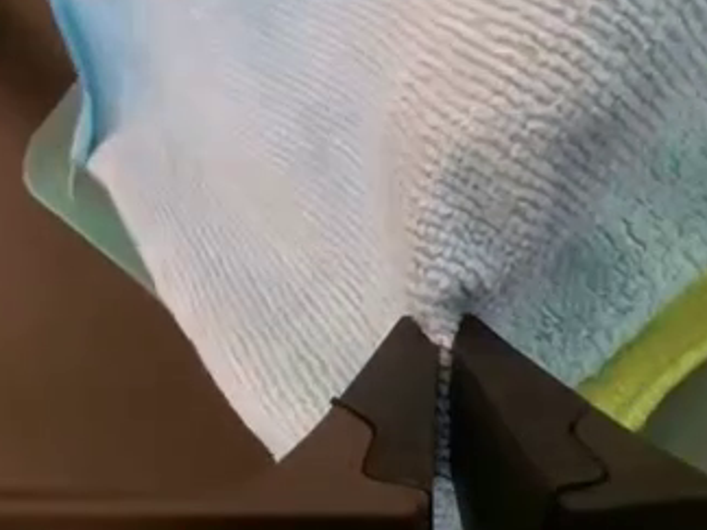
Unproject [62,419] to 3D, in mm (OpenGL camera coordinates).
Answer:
(-121, -64, -299)

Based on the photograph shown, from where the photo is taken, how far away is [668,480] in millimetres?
59

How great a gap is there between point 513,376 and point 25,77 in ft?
1.230

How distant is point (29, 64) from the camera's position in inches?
15.03

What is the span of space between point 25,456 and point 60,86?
0.612ft

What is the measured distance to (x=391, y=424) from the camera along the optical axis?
0.070 m

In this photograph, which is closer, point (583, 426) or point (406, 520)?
point (406, 520)

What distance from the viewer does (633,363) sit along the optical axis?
0.181 meters

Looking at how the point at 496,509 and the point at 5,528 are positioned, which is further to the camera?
the point at 496,509

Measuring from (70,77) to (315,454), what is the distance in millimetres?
352

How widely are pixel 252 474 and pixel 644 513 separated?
231mm

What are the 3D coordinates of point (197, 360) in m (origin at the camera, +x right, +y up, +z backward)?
(-0.062, -0.038, -0.285)

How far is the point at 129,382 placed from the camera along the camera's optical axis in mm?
293

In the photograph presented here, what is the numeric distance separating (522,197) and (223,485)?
0.194 metres

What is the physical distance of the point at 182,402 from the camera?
28.1 centimetres

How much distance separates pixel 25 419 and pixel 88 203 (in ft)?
0.352

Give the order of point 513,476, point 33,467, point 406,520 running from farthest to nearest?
point 33,467 → point 513,476 → point 406,520

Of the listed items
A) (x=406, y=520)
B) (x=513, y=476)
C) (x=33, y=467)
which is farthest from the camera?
(x=33, y=467)

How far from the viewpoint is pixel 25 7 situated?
1.311ft

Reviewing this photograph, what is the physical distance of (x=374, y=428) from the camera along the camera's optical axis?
0.228ft

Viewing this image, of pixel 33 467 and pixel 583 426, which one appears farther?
pixel 33 467

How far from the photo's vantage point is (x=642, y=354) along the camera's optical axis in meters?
0.181

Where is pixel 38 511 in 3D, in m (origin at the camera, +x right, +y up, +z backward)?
(-0.015, -0.012, -0.036)
